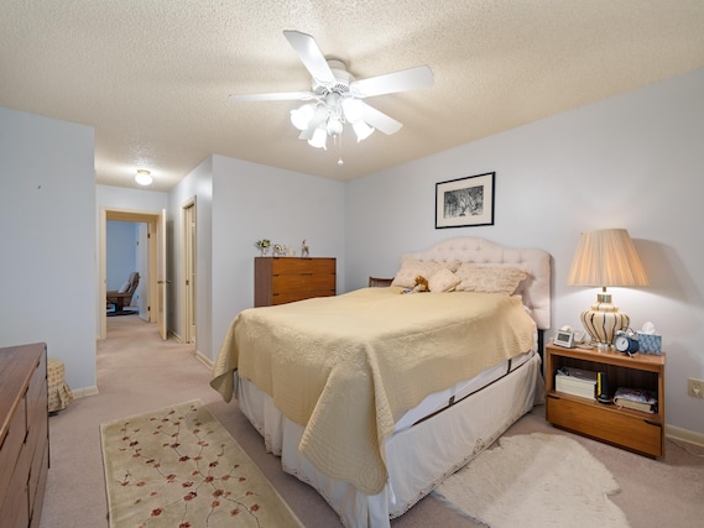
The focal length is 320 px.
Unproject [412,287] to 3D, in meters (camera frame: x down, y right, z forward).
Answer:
(0.25, 0.64, 3.33)

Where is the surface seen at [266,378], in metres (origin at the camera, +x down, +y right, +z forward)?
(0.70, -0.51, 1.98)

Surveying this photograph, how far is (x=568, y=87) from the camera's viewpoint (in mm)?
2247

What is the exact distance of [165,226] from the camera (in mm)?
5307

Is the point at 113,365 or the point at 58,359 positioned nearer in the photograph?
the point at 58,359

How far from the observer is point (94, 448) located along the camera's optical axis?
2.13 metres

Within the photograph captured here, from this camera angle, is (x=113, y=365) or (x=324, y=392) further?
(x=113, y=365)

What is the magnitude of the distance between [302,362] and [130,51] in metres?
2.06

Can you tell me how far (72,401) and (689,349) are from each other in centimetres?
472

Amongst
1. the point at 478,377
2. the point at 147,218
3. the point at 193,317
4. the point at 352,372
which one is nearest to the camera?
the point at 352,372

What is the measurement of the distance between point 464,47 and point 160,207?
5.52m

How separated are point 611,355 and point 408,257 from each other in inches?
84.0

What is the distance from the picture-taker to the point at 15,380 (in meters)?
1.25

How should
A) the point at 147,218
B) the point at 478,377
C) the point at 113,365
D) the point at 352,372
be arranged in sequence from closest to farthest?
the point at 352,372 → the point at 478,377 → the point at 113,365 → the point at 147,218

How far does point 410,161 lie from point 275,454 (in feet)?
11.0

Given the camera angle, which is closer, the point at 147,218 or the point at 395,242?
the point at 395,242

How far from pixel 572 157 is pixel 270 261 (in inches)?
122

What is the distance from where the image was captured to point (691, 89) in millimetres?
2049

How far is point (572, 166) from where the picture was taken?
2.61 meters

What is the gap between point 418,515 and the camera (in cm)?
151

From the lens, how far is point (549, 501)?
155 cm

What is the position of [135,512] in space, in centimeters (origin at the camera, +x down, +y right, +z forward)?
(118, -102, 157)

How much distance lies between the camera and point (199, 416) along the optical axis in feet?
8.32
